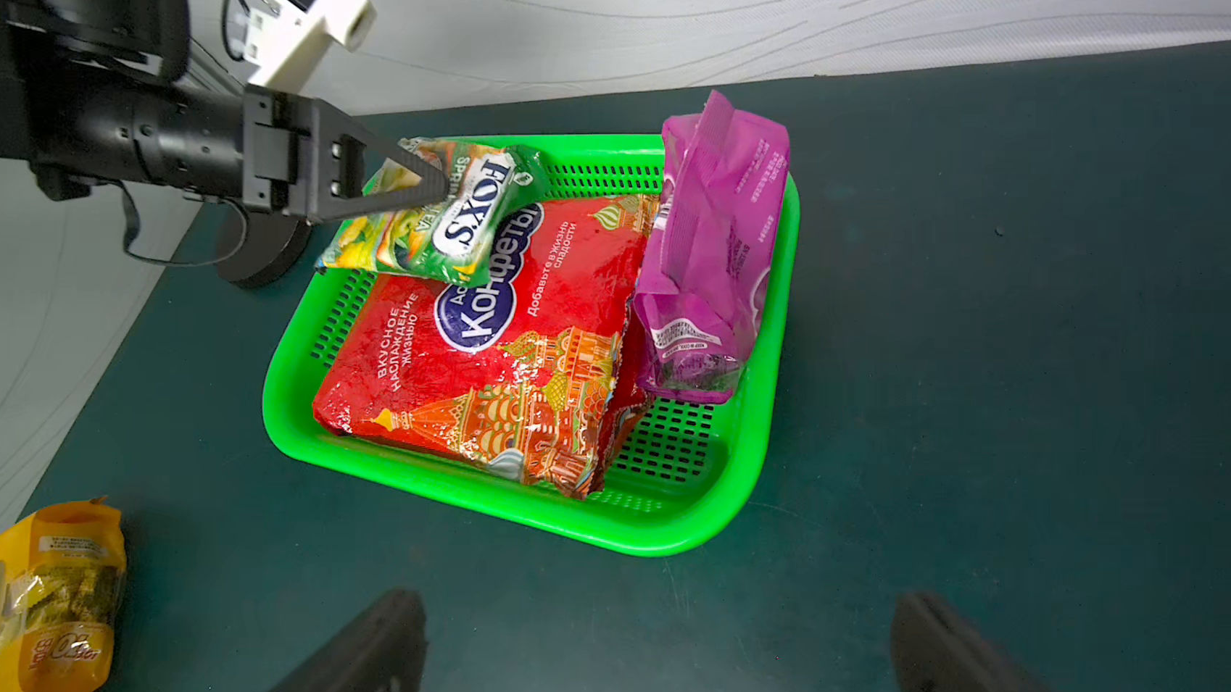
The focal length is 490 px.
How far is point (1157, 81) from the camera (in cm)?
40.2
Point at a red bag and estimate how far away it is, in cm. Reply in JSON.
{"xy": [471, 373], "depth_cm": 34.4}
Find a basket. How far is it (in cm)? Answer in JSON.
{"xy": [684, 472], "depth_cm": 37.1}
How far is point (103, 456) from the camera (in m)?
0.53
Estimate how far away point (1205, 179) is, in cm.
36.1
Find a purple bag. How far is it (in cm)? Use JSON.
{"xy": [703, 279], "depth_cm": 25.8}
